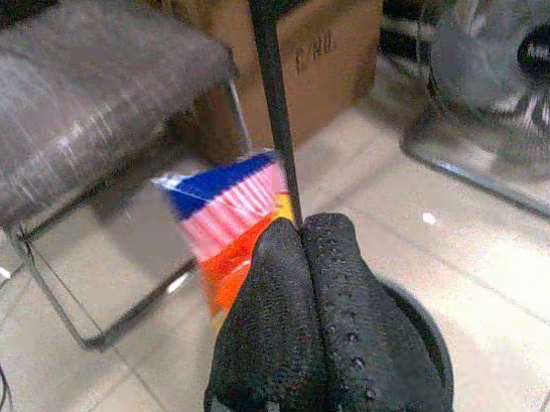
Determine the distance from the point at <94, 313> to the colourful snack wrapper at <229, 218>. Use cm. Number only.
86.2
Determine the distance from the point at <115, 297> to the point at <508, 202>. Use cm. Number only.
90.0
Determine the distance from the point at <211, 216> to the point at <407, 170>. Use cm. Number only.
96.1
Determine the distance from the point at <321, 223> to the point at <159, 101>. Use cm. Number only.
56.0
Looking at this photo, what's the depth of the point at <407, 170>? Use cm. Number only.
100.6
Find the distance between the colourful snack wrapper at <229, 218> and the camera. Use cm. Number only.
11.5
